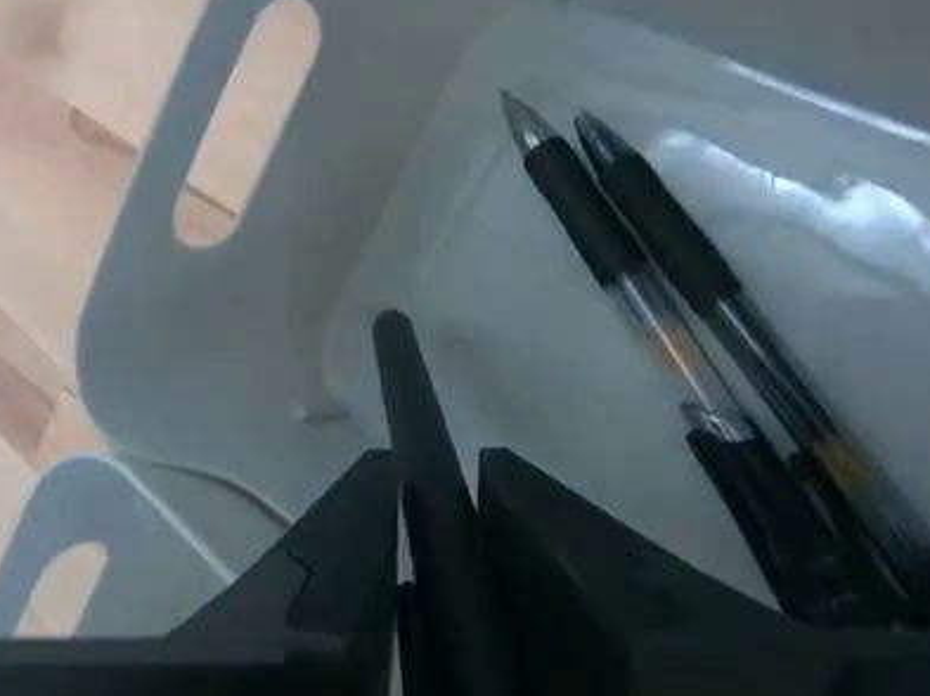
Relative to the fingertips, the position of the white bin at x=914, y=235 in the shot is higher.
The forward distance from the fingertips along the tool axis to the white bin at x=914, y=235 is 2.0 in.
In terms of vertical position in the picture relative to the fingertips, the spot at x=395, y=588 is further down.
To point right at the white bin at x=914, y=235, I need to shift 3.8 in to the right and 0.9 in up.
